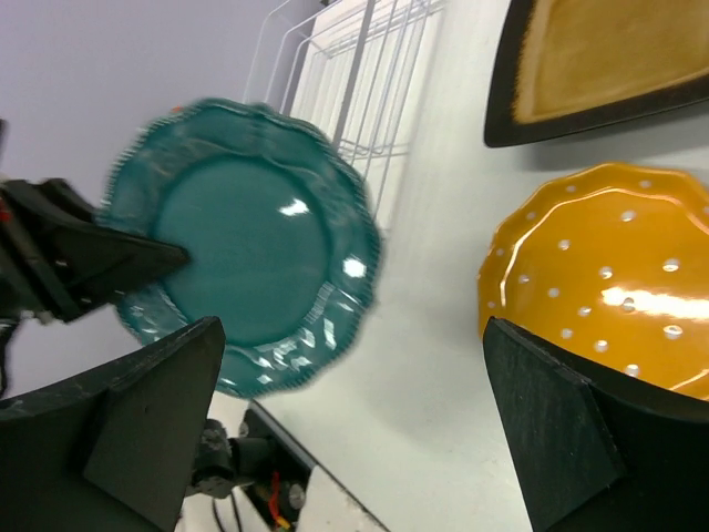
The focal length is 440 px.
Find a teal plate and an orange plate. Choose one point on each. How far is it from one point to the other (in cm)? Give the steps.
Teal plate: at (237, 183), depth ≈ 29.5 cm
Orange plate: at (596, 266), depth ≈ 33.1 cm
Offset in the image plane ≈ 27.0 cm
Depth offset = 33.1 - 29.5 = 3.6 cm
Distance = sqrt(offset in the image plane^2 + depth offset^2) = sqrt(27.0^2 + 3.6^2) = 27.2 cm
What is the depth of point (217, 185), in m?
0.297
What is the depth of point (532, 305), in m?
0.363
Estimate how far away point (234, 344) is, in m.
0.315
